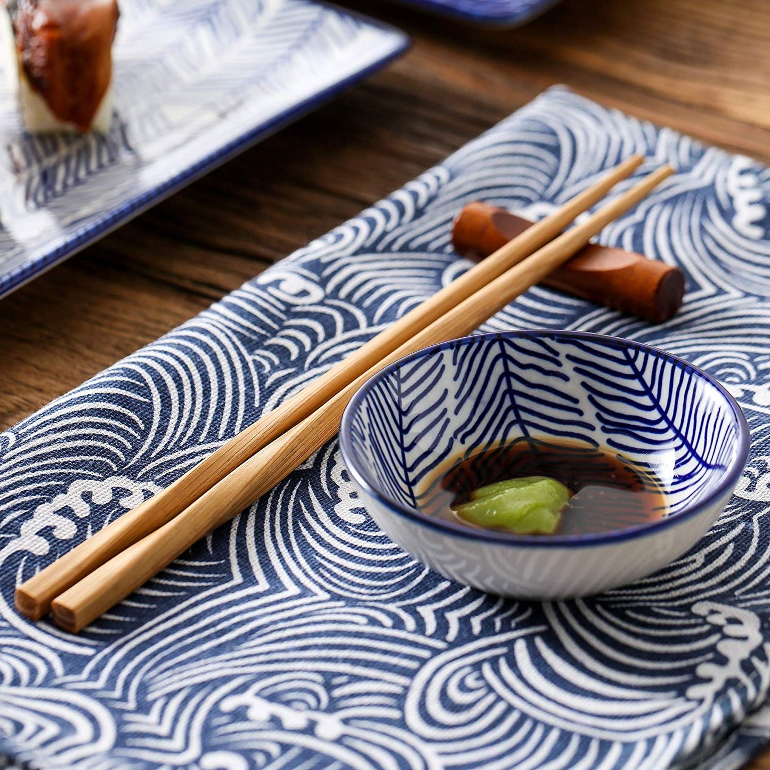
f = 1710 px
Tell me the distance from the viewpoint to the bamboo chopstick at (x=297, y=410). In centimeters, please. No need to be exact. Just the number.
43
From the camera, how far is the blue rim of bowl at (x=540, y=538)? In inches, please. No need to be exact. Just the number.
14
